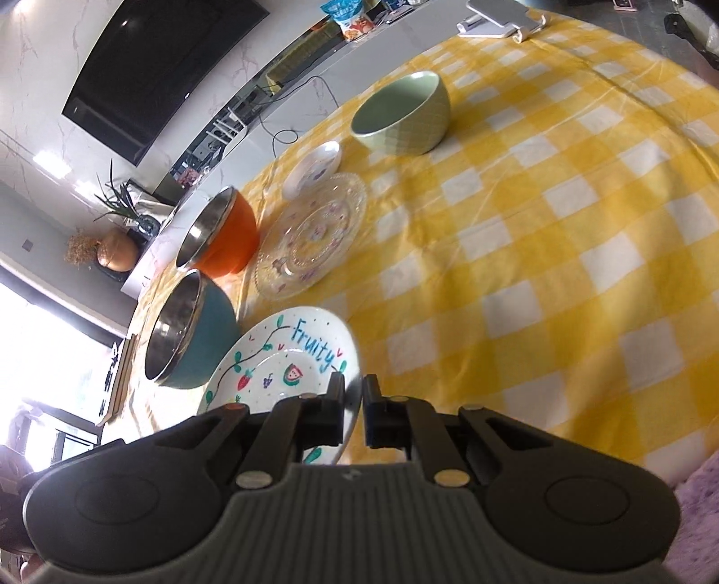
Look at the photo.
1. When you look at this picture and think about how far things are from the camera, which would you say is nearer, the table near (561,269) or the point at (574,421)? Answer in JSON.
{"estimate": "point at (574,421)"}
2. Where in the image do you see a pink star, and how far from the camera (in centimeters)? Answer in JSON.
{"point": null, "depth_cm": null}
3. Check whether the camera can see a small white saucer. Answer in JSON.
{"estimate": true}
4. What's the z-distance of the blue steel-lined bowl from the camera in centimeters? A rough figure will do. Answer in JSON.
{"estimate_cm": 26}
5. Estimate the distance between the camera and the point at (340,97). Give it in centimeters. A rough figure will do. Answer in JSON.
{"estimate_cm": 129}
6. Which is further into the scene, the point at (347,216) or the orange steel-lined bowl? Answer in JSON.
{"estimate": "orange steel-lined bowl"}
